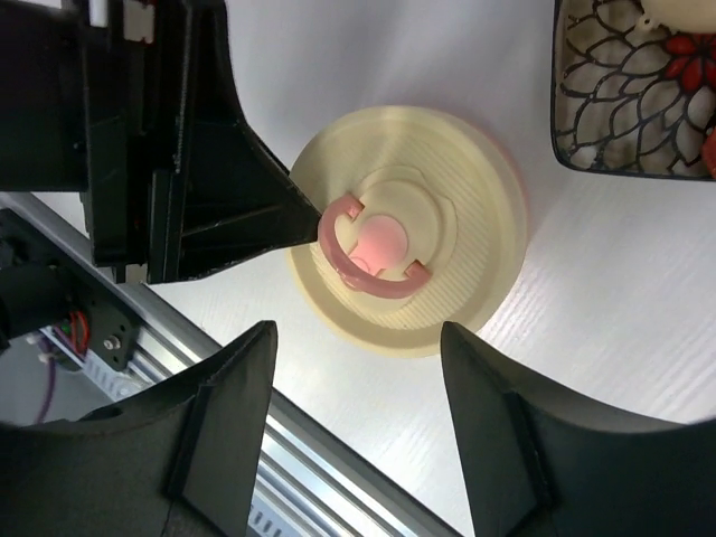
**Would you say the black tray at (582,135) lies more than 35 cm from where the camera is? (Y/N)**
N

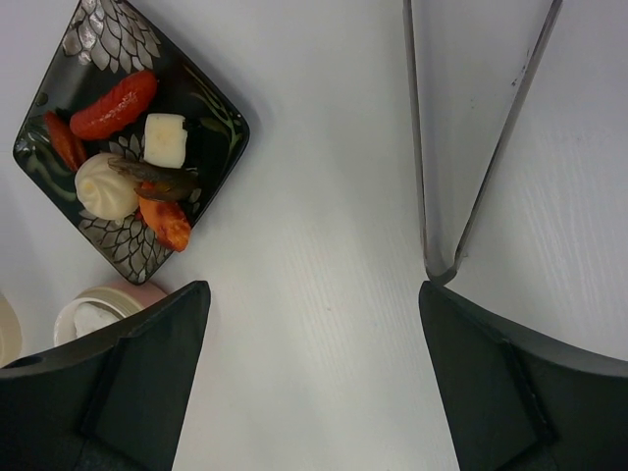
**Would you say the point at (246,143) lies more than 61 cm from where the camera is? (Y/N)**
N

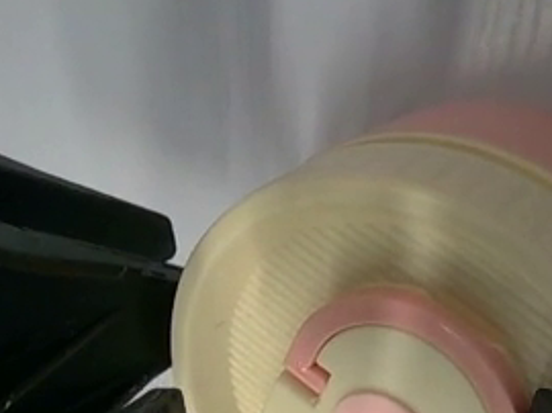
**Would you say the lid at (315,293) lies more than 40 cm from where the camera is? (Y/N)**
N

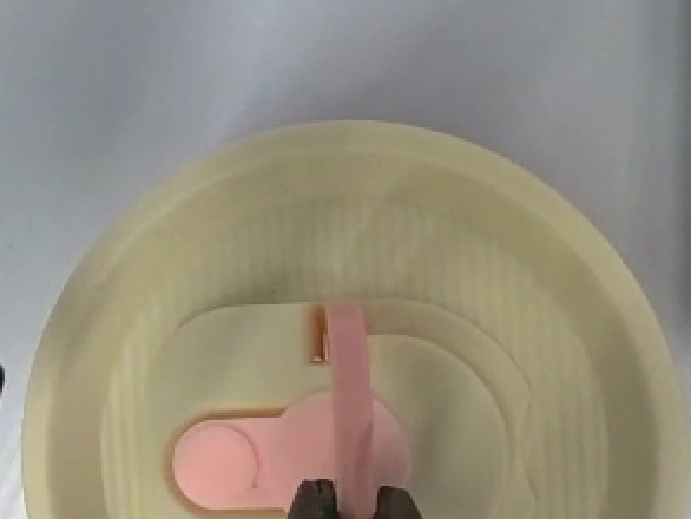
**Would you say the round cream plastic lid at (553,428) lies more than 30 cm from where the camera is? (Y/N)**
N

